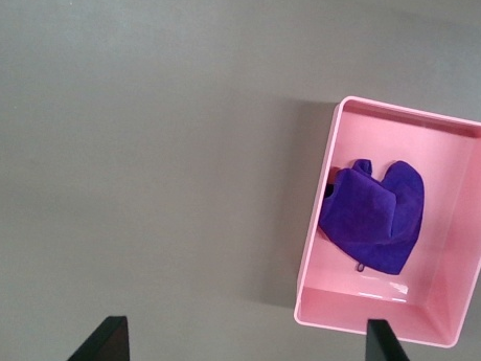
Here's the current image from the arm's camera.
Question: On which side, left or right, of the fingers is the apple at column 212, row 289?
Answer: no apple in view

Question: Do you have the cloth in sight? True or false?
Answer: true

